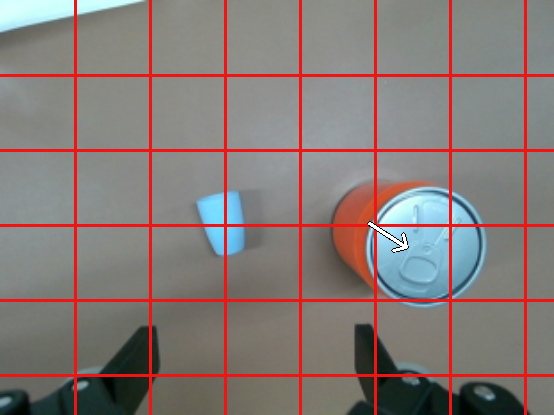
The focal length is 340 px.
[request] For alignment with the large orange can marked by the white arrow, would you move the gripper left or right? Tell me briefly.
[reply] Right.
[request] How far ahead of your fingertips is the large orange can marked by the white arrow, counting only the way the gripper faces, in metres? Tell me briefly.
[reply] Still 0.283 meters.
